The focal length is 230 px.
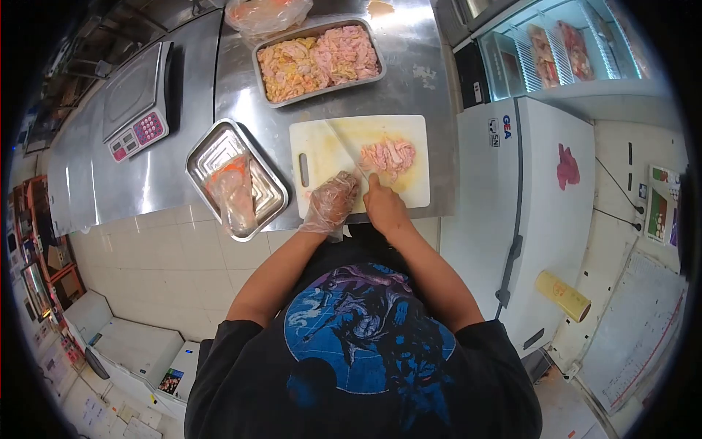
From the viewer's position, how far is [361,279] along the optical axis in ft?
1.238

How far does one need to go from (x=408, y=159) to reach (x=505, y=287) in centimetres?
72.6

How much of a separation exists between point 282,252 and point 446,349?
1.110ft

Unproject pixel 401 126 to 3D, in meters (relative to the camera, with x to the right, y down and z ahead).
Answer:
(0.128, -0.252, 0.523)

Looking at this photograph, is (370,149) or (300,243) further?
(370,149)

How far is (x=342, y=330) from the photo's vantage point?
248 mm

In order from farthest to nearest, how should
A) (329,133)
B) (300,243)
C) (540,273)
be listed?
(540,273)
(329,133)
(300,243)

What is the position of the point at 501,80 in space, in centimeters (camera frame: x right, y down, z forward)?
(84.6, -81.6, 85.1)

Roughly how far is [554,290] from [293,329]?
1.001 metres

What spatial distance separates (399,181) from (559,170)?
29.19 inches

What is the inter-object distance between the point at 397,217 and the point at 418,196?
0.142 meters

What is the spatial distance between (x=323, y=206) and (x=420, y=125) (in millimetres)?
332

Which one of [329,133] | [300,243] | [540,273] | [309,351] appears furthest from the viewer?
[540,273]

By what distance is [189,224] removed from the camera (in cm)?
139.0

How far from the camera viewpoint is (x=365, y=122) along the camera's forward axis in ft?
1.697

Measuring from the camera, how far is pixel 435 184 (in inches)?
22.37

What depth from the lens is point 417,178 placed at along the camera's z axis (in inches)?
22.13

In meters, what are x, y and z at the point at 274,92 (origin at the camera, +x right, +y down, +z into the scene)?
(-0.189, -0.326, 0.457)

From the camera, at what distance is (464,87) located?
1.169 m

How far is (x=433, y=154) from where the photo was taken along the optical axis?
55.2 cm

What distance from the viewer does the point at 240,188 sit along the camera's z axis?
535 millimetres
